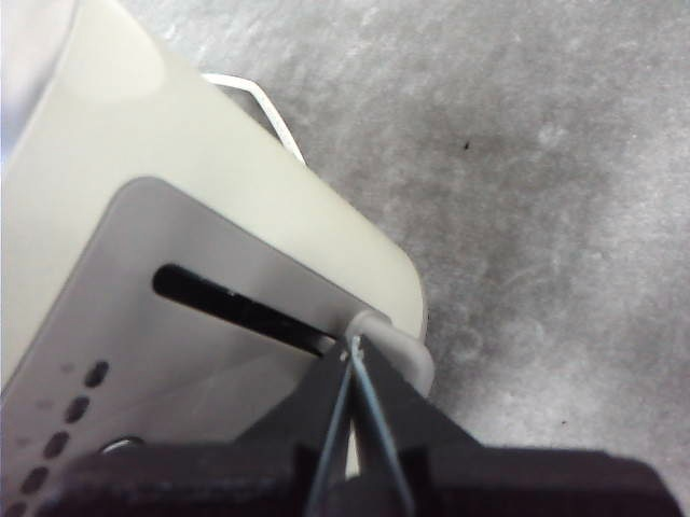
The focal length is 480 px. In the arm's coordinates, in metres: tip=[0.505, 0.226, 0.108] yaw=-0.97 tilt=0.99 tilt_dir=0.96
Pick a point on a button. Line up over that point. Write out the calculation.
Button: at (400, 350)
Where the gripper would land: (460, 434)
Gap right in the image ≈ 0.003 m
Gap up in the image ≈ 0.012 m
Image right, in the arm's axes = (cos(yaw), sin(yaw)) = (cos(-0.97), sin(-0.97)) = (0.565, -0.825)
Image up, in the arm's axes = (-sin(yaw), cos(yaw)) = (0.825, 0.565)
Move = gap right * image right + gap up * image up = 0.003 * (0.565, -0.825) + 0.012 * (0.825, 0.565) = (0.012, 0.004) m
Target = tip + move = (0.505, 0.226) + (0.012, 0.004) = (0.517, 0.230) m
Length of the move = sqrt(0.012^2 + 0.004^2) = 0.013 m
Lined up already (within 0.02 m)? 0.013 < 0.02, so yes
